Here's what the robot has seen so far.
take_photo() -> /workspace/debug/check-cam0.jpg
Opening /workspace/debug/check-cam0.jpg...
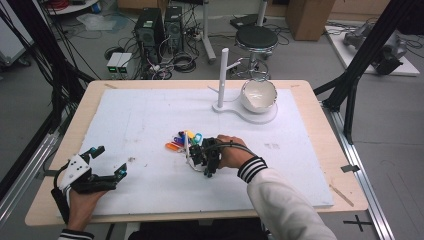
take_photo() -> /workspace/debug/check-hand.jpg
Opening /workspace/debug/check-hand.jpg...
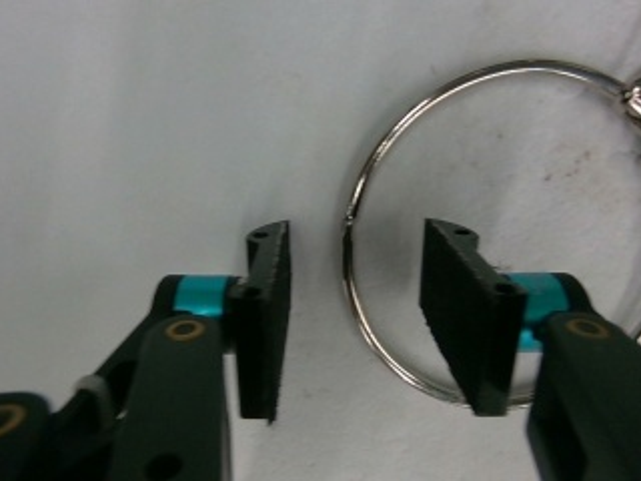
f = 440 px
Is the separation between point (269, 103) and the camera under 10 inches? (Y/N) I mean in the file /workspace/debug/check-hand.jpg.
Y

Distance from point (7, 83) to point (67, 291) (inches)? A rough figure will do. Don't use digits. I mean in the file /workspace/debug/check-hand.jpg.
Two inches

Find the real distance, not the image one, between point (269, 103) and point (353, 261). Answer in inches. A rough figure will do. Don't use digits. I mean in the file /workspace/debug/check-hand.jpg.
Two inches

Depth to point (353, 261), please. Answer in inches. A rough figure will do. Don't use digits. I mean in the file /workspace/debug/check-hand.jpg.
Four inches

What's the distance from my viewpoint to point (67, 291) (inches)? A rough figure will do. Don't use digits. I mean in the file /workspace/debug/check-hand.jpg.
Five inches

